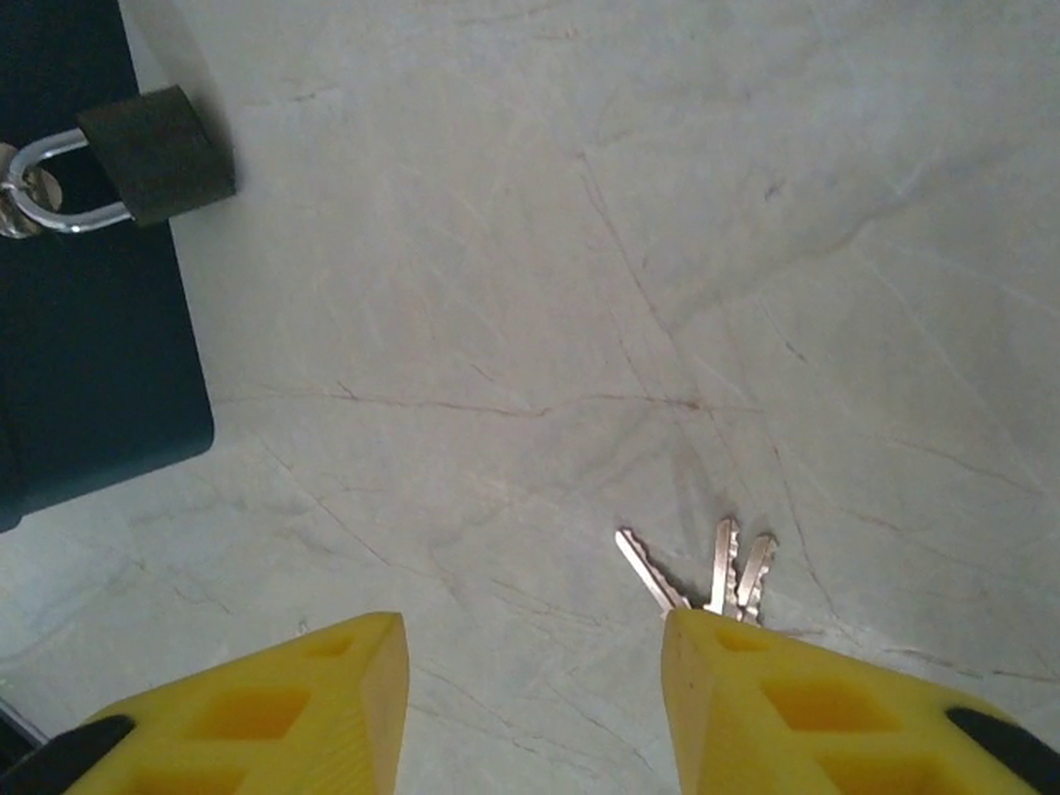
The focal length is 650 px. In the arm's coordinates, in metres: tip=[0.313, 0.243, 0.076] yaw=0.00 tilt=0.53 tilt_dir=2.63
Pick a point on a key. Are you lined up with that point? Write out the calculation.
Key: at (631, 547)
Spot straight below the gripper: (656, 502)
Gap right in the image ~ -0.006 m
Gap up in the image ~ -0.012 m
Image right, in the arm's axes = (cos(yaw), sin(yaw)) = (cos(0.00), sin(0.00)) = (1.000, 0.000)
Image up, in the arm's axes = (-sin(yaw), cos(yaw)) = (0.000, 1.000)
Move = gap right * image right + gap up * image up = -0.006 * (1.000, 0.000) + (-0.012) * (0.000, 1.000) = (-0.006, -0.012) m
Target = tip + move = (0.313, 0.243) + (-0.006, -0.012) = (0.307, 0.231) m
Distance to move = sqrt((-0.006)**2 + (-0.012)**2) = 0.013 m
Lined up (within 0.02 m)? 0.013 < 0.02, so yes
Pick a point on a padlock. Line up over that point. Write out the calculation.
Padlock: at (149, 141)
Spot straight below the gripper: (656, 502)
Gap right in the image ~ -0.132 m
Gap up in the image ~ 0.087 m
Image right, in the arm's axes = (cos(yaw), sin(yaw)) = (cos(0.00), sin(0.00)) = (1.000, 0.000)
Image up, in the arm's axes = (-sin(yaw), cos(yaw)) = (0.000, 1.000)
Move = gap right * image right + gap up * image up = -0.132 * (1.000, 0.000) + 0.087 * (0.000, 1.000) = (-0.132, 0.087) m
Target = tip + move = (0.313, 0.243) + (-0.132, 0.087) = (0.181, 0.330) m
Distance to move = sqrt((-0.132)**2 + 0.087**2) = 0.158 m
Lined up to begin with (within 0.02 m)? 0.158 >= 0.02, so no
